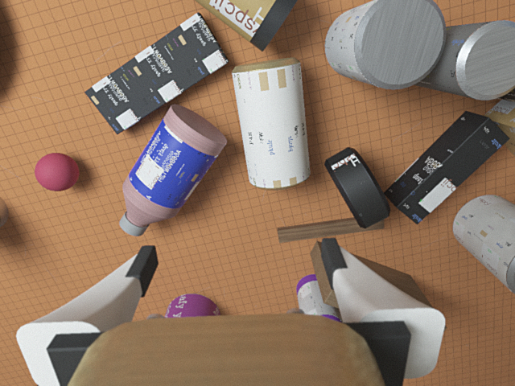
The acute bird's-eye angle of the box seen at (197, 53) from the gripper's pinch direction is 29 deg.
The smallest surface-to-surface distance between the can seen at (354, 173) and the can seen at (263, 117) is 16mm.
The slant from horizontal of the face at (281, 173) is 2 deg.
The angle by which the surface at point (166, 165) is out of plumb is 82 deg.
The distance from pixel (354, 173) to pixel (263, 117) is 102mm.
